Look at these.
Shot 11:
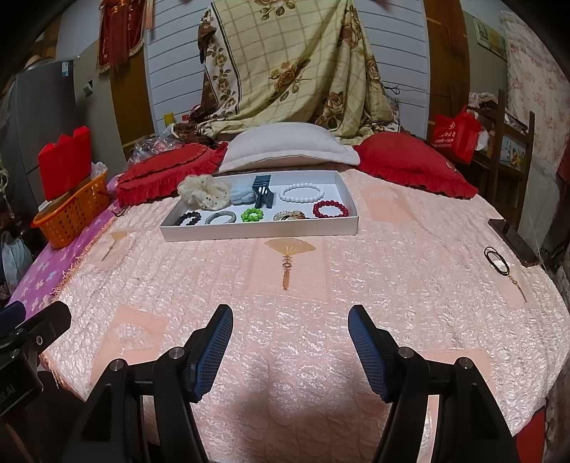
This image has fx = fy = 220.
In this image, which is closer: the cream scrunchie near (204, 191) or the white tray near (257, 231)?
The white tray.

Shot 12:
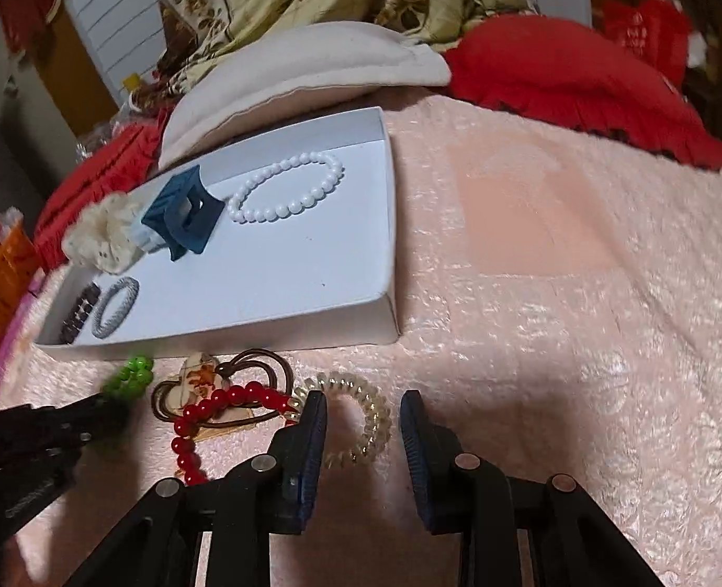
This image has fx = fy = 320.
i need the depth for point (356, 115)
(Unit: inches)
9.8 in.

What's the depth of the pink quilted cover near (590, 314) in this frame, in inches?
4.9 in.

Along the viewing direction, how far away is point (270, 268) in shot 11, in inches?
11.5 in.

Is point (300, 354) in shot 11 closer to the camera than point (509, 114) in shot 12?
Yes.

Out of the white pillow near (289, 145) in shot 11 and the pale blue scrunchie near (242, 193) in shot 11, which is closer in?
The pale blue scrunchie.

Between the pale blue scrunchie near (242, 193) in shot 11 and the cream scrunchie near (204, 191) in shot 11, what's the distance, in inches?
3.3 in.

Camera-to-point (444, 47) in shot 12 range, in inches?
24.4 in.

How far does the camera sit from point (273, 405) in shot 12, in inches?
5.2 in.

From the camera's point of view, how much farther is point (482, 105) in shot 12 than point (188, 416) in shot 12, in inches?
5.4 in.

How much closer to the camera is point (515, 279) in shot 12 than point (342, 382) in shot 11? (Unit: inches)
0.9 in.

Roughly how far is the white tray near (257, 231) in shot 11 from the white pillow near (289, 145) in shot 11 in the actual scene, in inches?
12.5 in.

